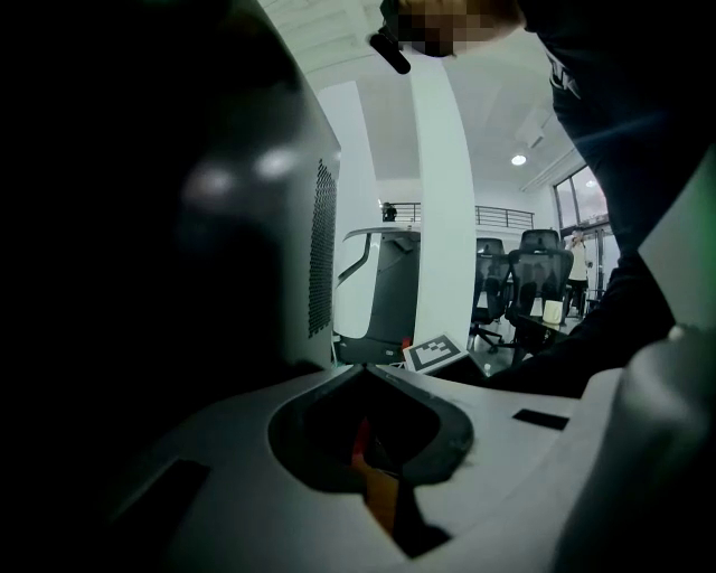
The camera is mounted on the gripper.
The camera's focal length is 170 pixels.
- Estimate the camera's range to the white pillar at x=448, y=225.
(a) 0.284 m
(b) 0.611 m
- (b)
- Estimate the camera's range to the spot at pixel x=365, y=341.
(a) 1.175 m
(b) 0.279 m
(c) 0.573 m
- (a)
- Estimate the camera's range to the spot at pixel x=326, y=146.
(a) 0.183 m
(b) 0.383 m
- (a)
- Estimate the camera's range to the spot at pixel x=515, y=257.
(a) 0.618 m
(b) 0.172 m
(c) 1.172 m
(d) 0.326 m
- (c)
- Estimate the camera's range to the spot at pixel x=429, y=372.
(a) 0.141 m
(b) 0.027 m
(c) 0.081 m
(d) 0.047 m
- (a)
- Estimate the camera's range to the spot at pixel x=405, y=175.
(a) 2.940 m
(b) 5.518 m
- (b)
